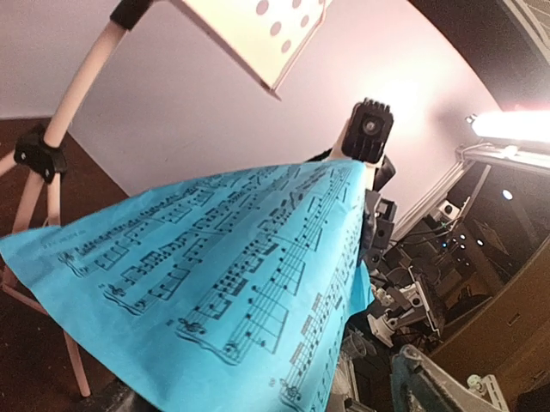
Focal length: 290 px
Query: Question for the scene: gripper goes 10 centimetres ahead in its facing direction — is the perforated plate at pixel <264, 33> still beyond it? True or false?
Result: True
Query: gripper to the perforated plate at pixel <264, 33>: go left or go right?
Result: Left, judging by the image.
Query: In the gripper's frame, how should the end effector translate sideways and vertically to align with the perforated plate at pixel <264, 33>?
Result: Move the gripper 2.2 centimetres to the left and 15.0 centimetres up.
